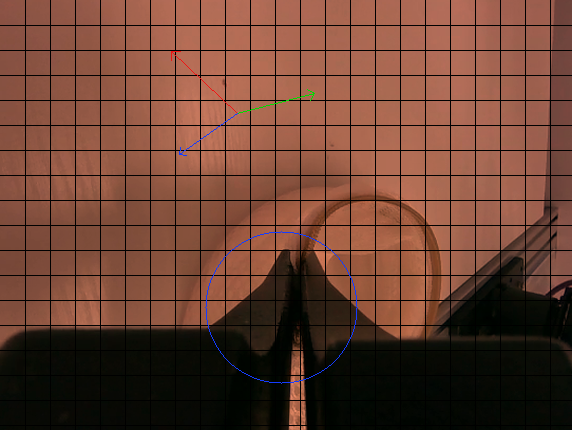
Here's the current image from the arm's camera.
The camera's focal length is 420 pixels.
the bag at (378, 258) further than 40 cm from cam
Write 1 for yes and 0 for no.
0
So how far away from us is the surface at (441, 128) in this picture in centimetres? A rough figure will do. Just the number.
35
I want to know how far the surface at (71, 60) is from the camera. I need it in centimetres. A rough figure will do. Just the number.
15
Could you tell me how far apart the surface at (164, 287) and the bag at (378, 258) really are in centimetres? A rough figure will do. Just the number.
11
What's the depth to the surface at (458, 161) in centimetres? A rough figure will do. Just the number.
38
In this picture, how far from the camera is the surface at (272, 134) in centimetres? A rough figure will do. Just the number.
22
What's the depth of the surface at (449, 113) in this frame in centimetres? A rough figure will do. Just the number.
36
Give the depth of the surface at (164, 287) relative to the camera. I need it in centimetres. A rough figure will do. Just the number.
18
